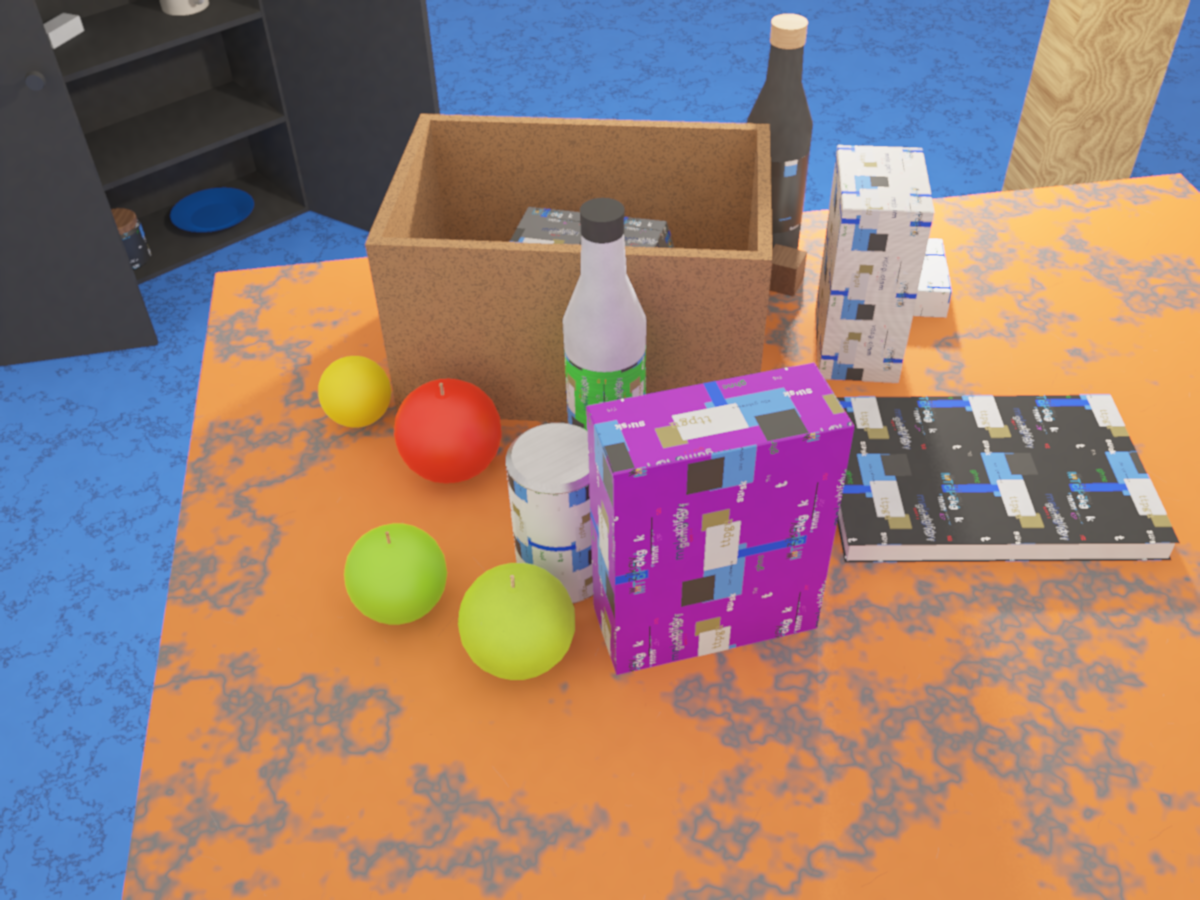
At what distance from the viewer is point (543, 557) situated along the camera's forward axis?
0.78 meters

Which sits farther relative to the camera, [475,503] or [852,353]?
[852,353]

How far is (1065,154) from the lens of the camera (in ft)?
6.85

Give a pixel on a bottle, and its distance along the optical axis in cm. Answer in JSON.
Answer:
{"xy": [786, 127], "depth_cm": 101.2}

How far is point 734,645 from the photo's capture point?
2.585 feet

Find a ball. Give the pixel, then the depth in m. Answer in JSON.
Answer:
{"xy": [354, 391], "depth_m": 0.919}

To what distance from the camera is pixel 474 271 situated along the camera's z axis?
2.823 ft

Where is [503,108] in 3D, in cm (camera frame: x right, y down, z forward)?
(-22.3, -79.0, 265.8)

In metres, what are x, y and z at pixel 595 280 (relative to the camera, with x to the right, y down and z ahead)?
(-0.003, -0.117, 0.790)

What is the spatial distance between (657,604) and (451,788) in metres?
0.17

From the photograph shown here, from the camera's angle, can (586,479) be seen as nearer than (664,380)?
Yes

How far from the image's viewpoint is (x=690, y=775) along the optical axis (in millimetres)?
721

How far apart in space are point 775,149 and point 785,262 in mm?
104

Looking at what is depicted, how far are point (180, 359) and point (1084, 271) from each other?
1.51 metres

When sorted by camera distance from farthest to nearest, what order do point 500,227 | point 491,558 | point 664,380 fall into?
point 500,227 → point 664,380 → point 491,558

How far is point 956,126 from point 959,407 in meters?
1.83

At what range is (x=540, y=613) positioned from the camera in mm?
734

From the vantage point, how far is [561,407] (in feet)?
3.11

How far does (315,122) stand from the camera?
7.140ft
